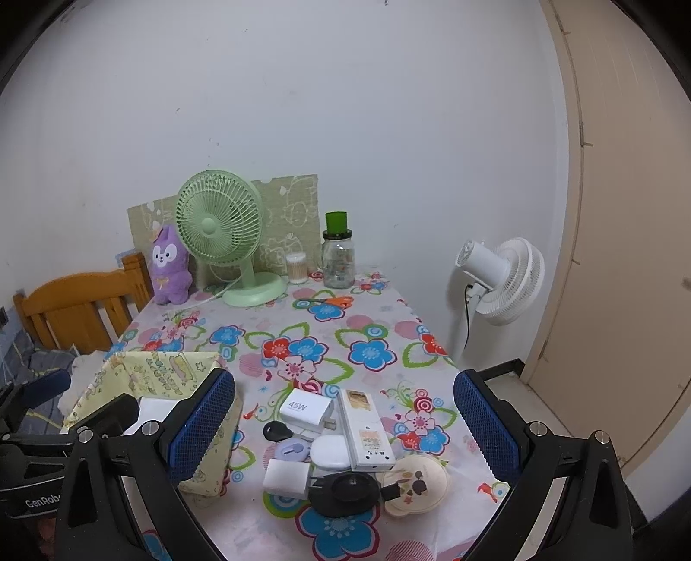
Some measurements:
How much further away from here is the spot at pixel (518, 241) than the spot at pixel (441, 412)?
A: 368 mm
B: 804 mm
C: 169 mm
A
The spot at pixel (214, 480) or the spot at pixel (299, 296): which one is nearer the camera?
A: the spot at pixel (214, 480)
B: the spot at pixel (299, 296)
A
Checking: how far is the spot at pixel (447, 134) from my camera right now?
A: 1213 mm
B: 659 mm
B
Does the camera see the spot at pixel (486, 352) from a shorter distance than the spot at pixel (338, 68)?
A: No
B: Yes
A
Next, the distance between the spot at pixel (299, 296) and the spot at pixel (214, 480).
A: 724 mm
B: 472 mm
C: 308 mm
B
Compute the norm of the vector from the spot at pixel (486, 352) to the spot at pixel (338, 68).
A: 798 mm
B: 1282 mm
B
